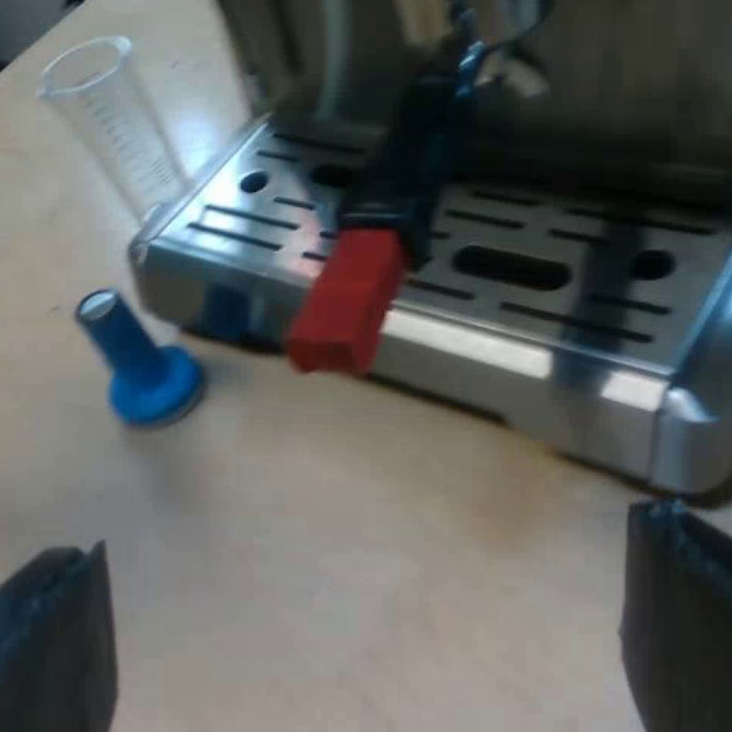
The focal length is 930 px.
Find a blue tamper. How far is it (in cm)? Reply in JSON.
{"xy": [139, 366], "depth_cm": 47.0}
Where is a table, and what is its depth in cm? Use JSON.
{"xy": [349, 520], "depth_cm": 41.5}
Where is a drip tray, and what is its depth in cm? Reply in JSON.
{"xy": [700, 412], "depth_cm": 34.0}
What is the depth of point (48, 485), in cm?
48.3
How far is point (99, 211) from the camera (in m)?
0.638
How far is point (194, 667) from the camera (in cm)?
39.0
